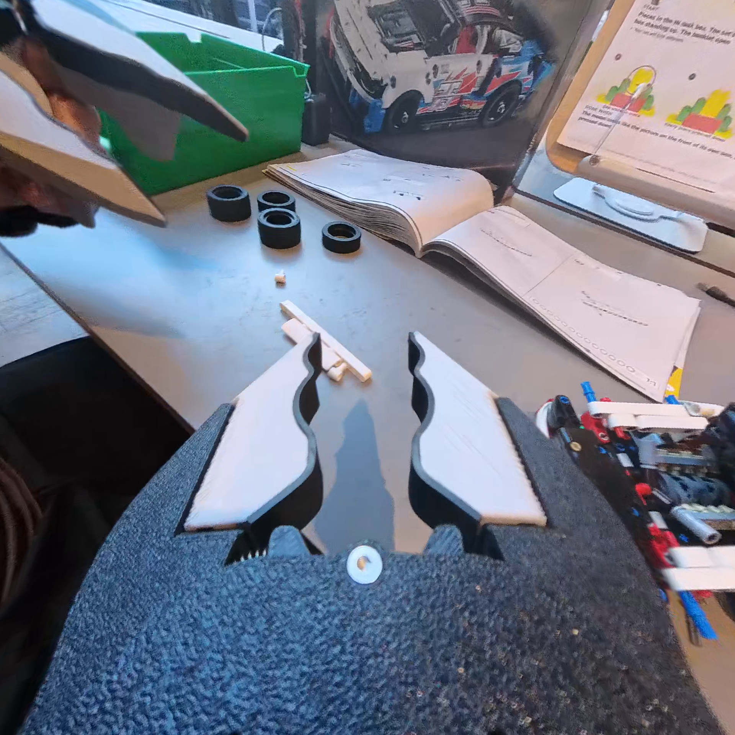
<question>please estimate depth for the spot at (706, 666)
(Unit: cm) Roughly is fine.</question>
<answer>15</answer>
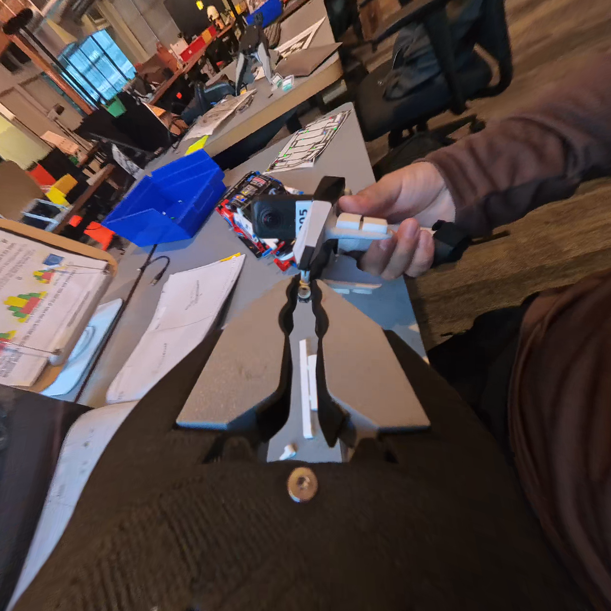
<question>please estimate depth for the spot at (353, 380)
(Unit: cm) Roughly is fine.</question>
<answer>8</answer>
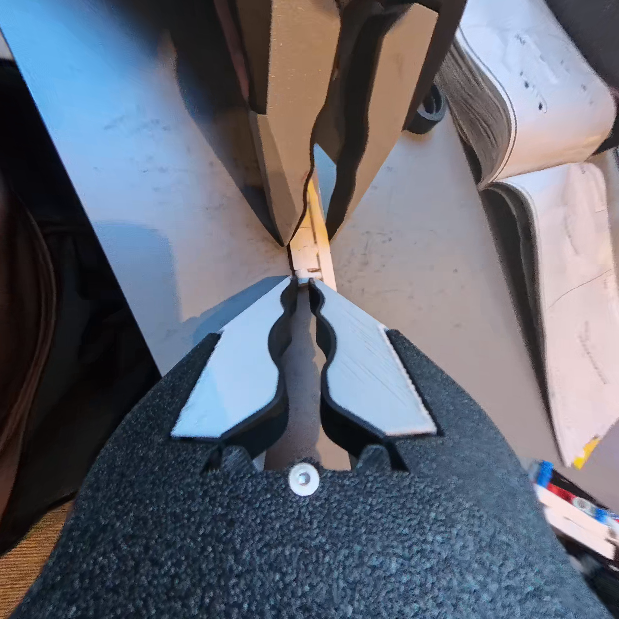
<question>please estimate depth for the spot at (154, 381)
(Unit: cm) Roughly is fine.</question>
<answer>23</answer>
